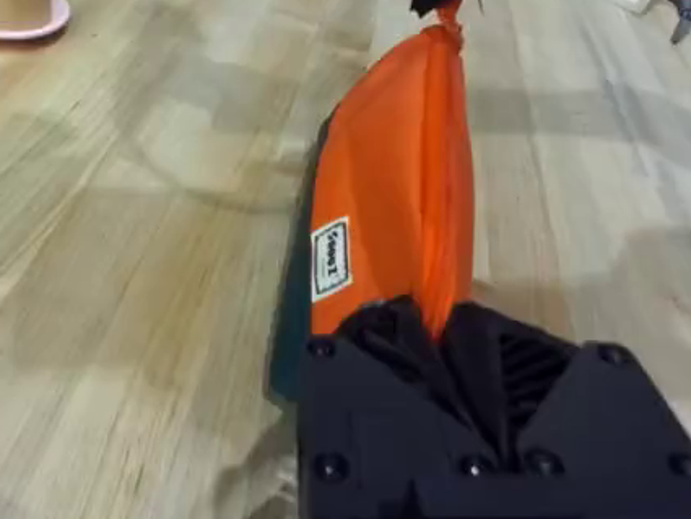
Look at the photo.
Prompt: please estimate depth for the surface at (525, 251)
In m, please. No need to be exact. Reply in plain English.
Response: Maybe 0.37 m.

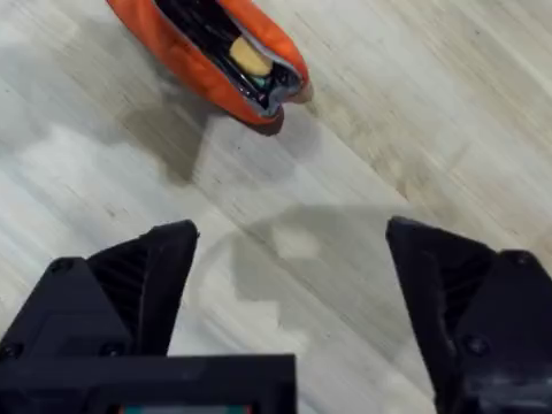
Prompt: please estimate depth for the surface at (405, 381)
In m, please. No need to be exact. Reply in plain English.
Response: Maybe 0.43 m.

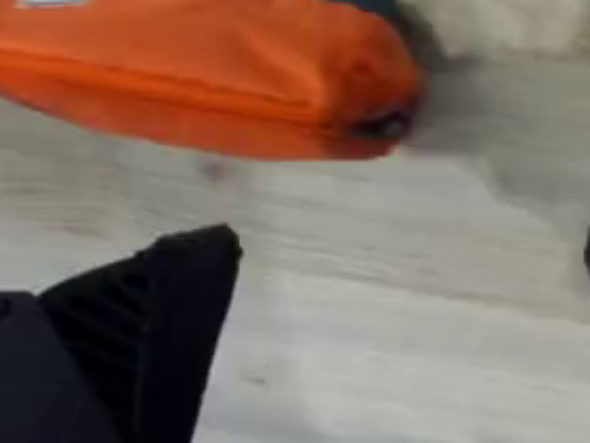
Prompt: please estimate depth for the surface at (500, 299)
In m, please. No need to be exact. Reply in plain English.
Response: Maybe 0.41 m.

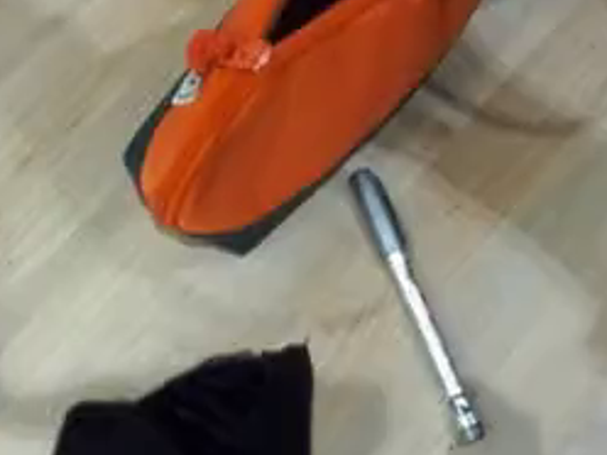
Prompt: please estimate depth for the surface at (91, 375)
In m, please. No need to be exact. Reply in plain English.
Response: Maybe 0.41 m.

